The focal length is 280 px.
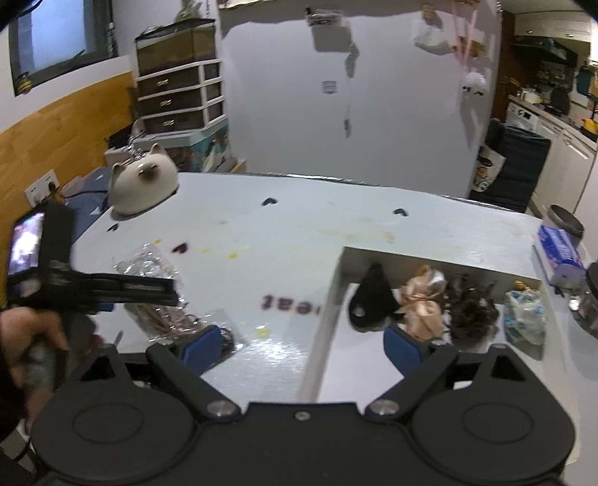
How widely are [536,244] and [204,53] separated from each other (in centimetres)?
125.0

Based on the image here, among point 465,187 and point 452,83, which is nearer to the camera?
point 452,83

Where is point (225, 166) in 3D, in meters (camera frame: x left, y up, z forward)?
(0.368, 0.432, 1.200)

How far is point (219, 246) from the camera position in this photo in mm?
448

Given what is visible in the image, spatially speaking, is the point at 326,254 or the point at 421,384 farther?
the point at 326,254

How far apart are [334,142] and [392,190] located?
0.664 meters

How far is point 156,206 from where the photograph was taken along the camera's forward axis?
554 mm

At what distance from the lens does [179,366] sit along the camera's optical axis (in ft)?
0.230

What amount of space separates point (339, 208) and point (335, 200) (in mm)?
27

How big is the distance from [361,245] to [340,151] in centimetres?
84.2

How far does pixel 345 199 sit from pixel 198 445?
1.767 feet

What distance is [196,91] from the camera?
0.869 metres

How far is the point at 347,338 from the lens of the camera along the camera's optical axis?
316 millimetres

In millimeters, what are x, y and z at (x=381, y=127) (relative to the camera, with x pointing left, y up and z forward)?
(-318, 548, 1030)

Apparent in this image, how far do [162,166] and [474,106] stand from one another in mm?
1130

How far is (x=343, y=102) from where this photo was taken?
1.002m

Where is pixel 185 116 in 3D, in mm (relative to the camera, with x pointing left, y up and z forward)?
(481, 576, 937)

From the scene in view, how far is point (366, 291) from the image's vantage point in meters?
0.325

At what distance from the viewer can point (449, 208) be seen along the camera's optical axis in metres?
0.523

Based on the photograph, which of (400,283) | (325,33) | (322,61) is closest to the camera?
(400,283)

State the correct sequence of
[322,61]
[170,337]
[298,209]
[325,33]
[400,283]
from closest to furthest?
[170,337] < [400,283] < [298,209] < [325,33] < [322,61]

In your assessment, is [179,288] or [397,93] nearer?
[179,288]

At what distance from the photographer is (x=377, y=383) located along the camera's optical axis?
272 mm
